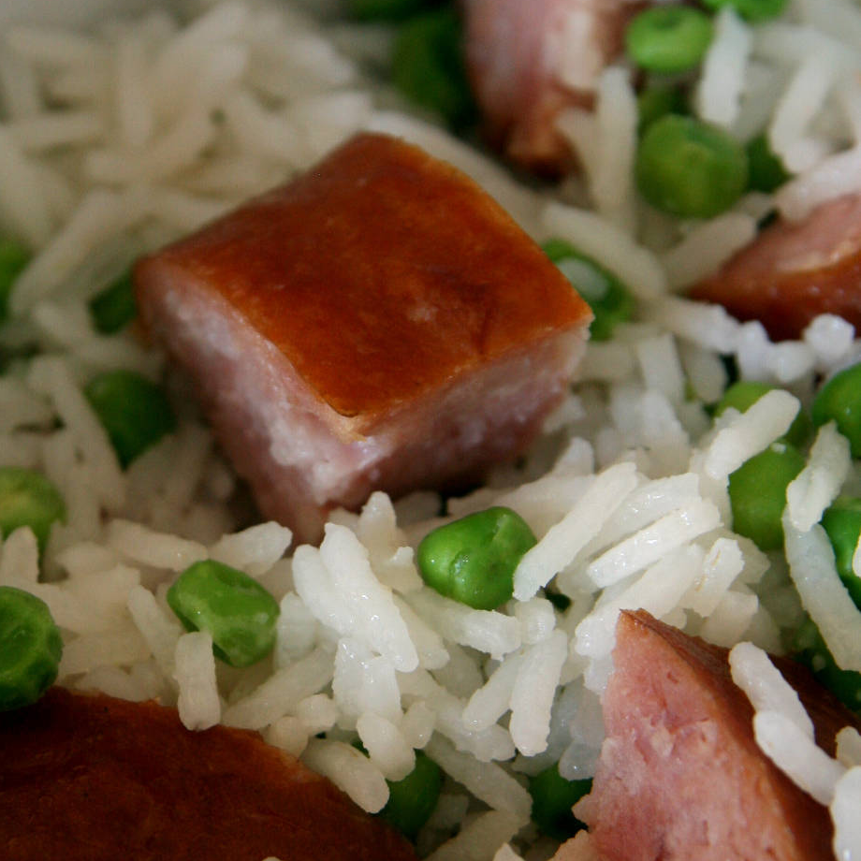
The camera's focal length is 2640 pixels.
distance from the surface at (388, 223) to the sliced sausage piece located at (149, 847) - 4.6cm
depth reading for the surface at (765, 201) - 19.9cm
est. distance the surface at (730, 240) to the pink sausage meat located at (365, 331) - 3.5cm
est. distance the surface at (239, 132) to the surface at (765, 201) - 4.0cm
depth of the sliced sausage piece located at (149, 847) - 16.4cm
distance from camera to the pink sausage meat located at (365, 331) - 17.6cm
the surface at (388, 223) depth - 18.1cm
